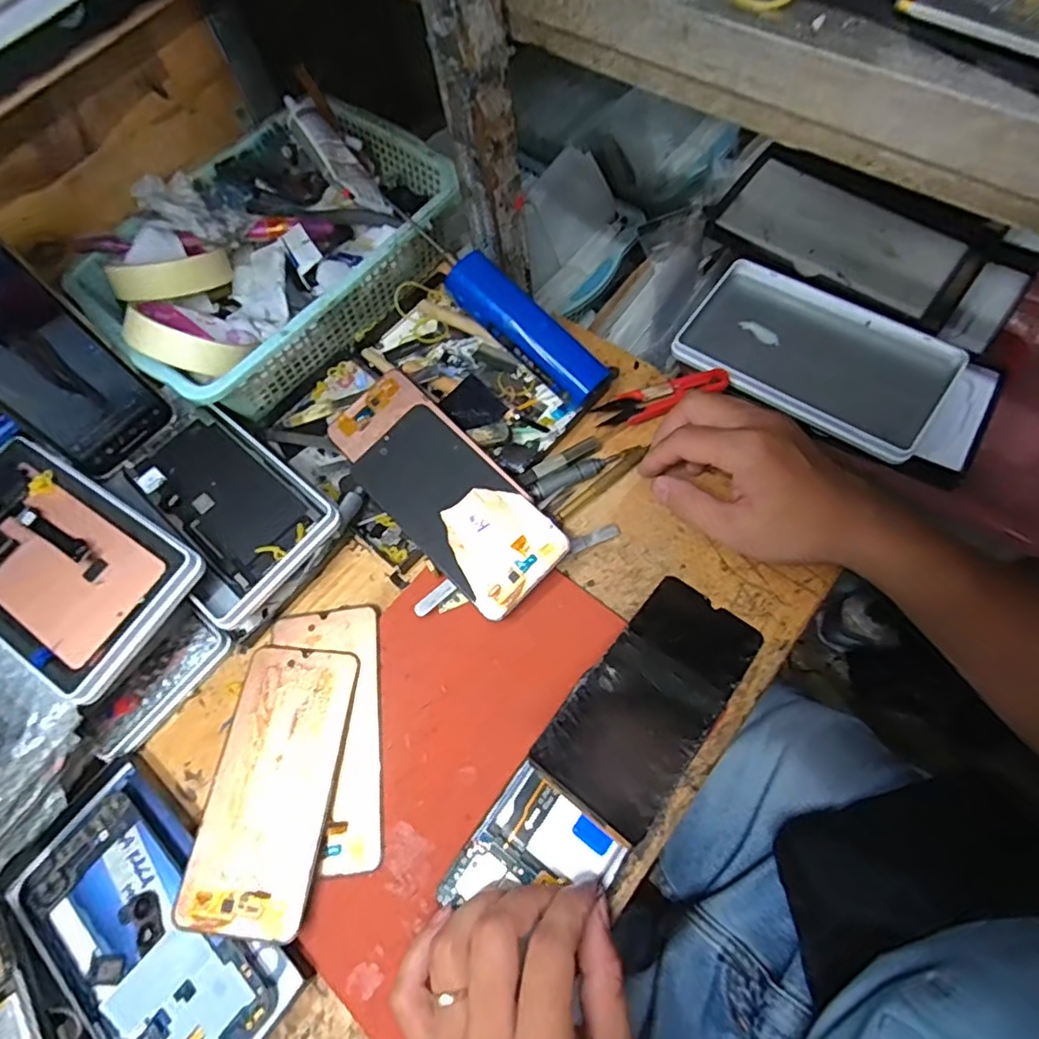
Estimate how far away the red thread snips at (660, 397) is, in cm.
43.7
